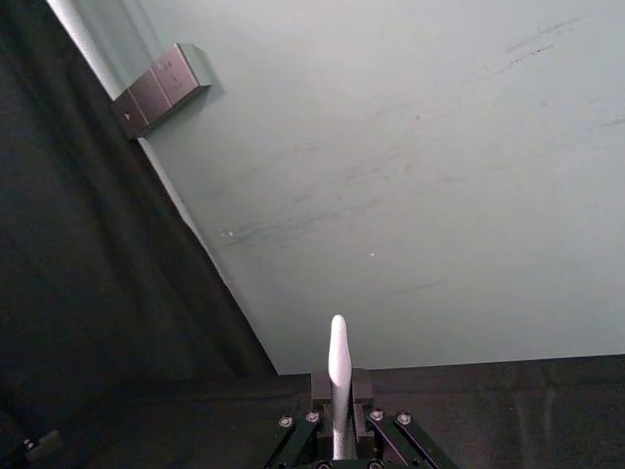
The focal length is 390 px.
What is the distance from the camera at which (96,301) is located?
0.855 m

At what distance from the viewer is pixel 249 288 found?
973mm

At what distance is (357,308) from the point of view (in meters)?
0.849

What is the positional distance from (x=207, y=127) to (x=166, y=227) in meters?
0.259

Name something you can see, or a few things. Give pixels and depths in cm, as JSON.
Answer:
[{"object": "spoon handle", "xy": [339, 364], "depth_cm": 15.1}]

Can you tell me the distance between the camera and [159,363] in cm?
92.5

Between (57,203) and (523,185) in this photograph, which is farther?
(57,203)

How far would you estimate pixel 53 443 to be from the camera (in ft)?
1.426

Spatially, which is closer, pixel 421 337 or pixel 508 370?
pixel 508 370

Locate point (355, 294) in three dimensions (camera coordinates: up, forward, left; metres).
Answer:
(-0.128, 0.834, -0.091)

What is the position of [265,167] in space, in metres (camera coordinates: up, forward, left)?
(0.137, 0.799, 0.095)

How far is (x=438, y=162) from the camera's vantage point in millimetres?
644

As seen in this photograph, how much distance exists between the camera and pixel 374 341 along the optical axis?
86.6 centimetres

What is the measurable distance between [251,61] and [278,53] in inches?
2.32

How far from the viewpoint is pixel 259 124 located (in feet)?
2.504

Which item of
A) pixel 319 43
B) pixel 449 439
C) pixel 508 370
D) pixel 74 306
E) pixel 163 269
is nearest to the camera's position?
pixel 449 439

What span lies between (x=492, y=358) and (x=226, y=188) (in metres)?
0.648

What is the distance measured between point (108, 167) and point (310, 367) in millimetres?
675
